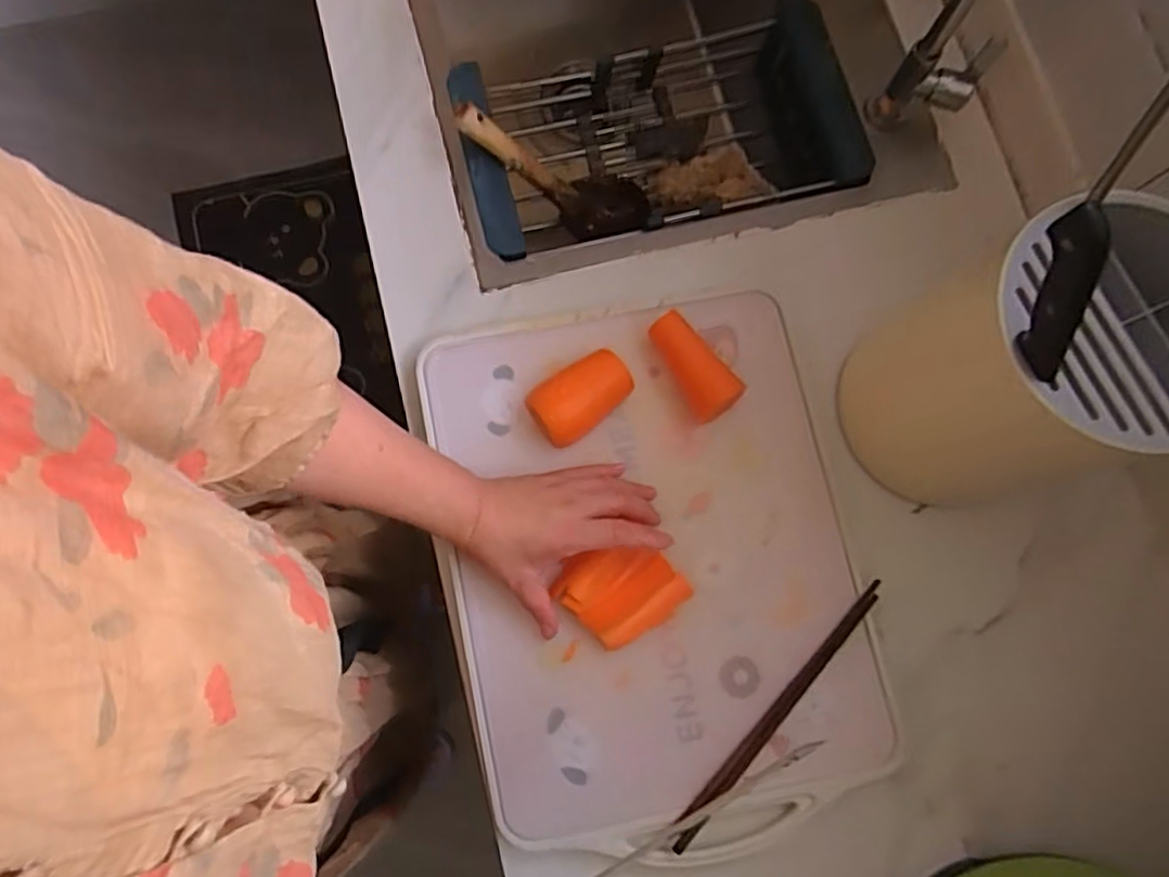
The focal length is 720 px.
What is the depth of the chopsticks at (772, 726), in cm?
54.8
